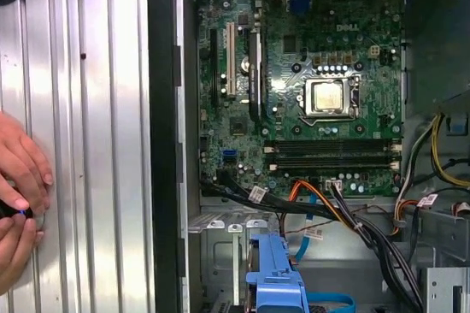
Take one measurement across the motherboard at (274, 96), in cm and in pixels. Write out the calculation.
Actual size ≈ 24.7 cm
Edges: (200, 96), (401, 96)
Apparent size = 401 − 200 = 201 px
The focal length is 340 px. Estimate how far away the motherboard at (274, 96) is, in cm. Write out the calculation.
Depth = focal length × actual size ÷ apparent size = 340 × 24.7 ÷ 201 = 41.8 cm
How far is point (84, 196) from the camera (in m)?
0.46
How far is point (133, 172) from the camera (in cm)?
45.2
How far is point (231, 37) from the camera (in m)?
0.41
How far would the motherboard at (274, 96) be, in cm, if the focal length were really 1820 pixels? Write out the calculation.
Depth = focal length × actual size ÷ apparent size = 1820 × 24.7 ÷ 201 = 223.7 cm
